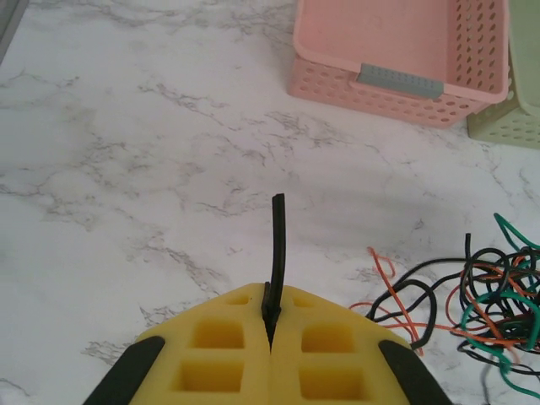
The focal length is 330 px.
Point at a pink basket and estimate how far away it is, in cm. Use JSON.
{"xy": [424, 62], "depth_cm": 40.5}
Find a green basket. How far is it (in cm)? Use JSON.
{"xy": [510, 122], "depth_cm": 33.9}
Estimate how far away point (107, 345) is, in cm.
28.3
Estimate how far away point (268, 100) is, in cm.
36.7
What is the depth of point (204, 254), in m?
0.314
